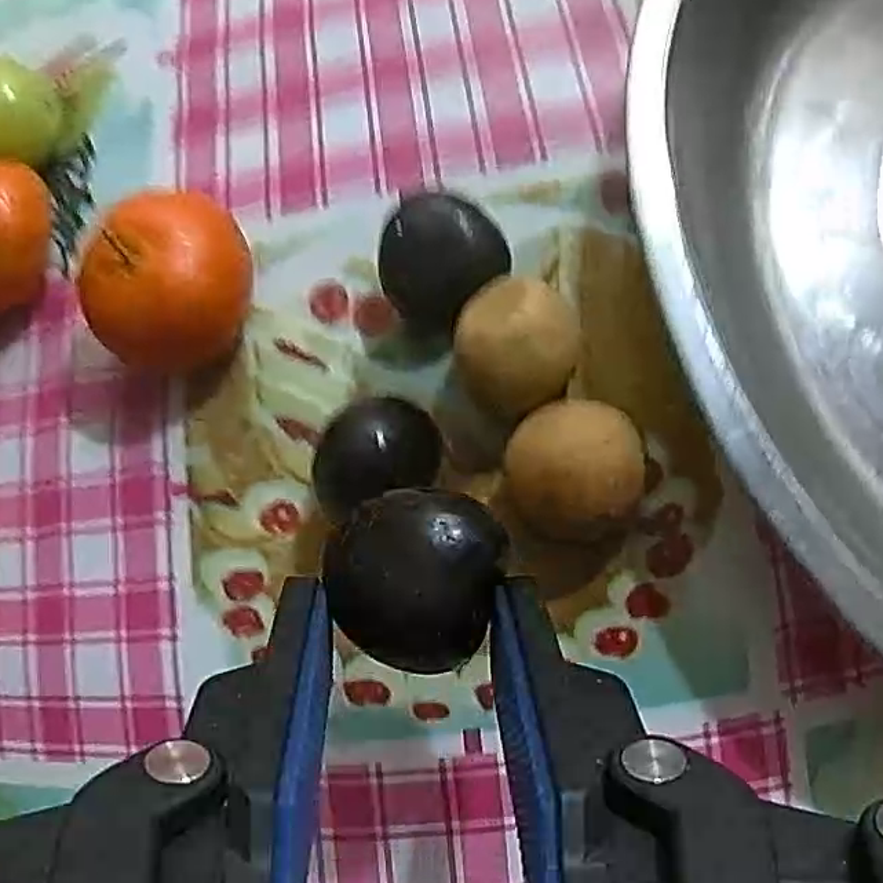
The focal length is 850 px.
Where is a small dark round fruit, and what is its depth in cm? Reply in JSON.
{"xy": [416, 561], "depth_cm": 11.2}
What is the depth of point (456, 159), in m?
0.194
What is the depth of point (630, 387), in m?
0.170
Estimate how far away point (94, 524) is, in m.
0.189
